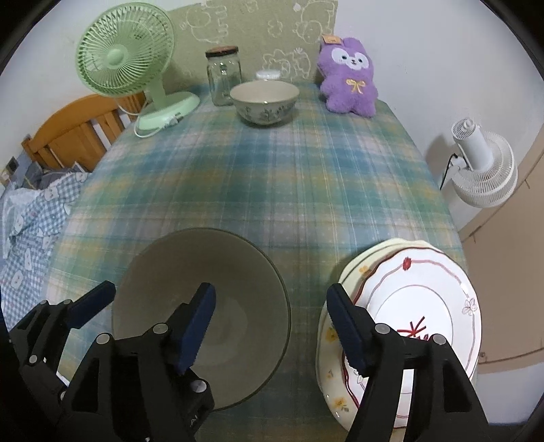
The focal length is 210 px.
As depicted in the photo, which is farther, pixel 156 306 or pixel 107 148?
pixel 107 148

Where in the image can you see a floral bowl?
(265, 102)

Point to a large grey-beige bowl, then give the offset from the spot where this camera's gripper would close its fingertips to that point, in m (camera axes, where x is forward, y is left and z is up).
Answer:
(190, 265), offset (0.022, 0.063, 0.011)

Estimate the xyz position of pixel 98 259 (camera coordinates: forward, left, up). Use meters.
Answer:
(0.228, 0.252, -0.039)

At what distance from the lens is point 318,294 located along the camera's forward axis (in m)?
0.209

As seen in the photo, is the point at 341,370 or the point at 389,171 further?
the point at 389,171

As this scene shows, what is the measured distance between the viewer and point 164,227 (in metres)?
0.252

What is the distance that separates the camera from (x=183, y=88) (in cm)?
47.6

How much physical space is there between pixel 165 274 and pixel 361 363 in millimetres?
144

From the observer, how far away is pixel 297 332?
7.48 inches

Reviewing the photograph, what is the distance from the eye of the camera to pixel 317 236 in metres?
0.243

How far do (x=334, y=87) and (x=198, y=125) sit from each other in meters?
0.301

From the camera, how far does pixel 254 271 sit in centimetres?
13.9

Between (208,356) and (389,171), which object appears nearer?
(208,356)

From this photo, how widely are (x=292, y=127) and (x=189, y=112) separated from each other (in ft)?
0.833

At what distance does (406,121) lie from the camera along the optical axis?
51.0 centimetres

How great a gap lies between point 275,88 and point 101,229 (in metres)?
0.404

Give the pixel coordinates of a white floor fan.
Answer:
(482,166)

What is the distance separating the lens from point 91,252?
0.233 metres

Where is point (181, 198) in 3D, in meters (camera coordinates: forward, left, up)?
(0.276, 0.126, 0.049)
